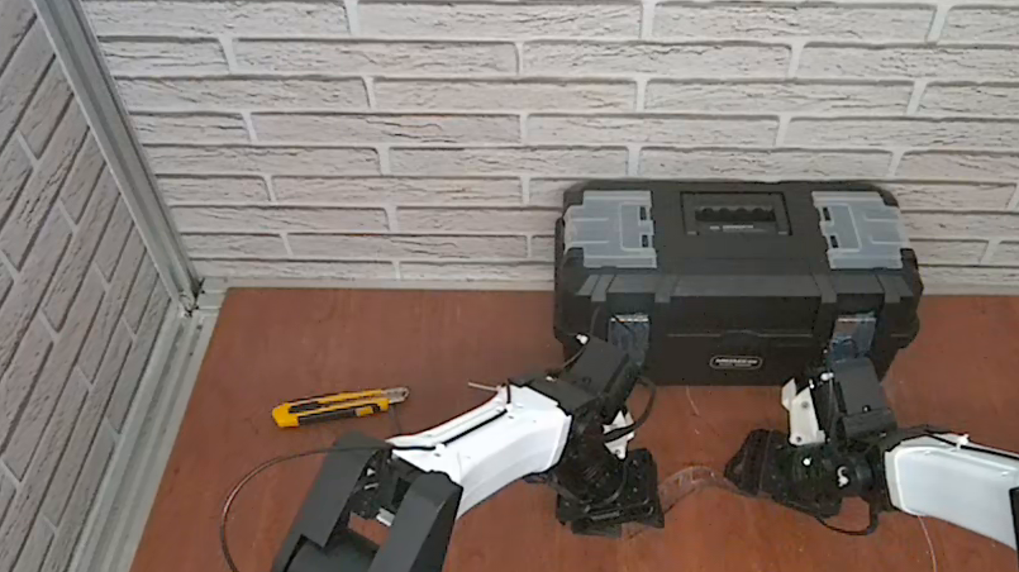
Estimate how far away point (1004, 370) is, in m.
1.162
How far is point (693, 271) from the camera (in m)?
1.008
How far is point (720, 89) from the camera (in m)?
1.043
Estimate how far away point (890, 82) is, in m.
1.038
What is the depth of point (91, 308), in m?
1.044
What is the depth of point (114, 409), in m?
1.100
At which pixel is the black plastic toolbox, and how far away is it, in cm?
(796, 284), 100.7 cm
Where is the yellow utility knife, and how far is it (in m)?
(322, 404), 1.098 m
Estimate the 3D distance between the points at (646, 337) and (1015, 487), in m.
0.513
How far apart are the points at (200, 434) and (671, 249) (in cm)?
59.6
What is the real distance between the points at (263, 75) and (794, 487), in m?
0.732
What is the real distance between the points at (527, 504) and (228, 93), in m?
0.577
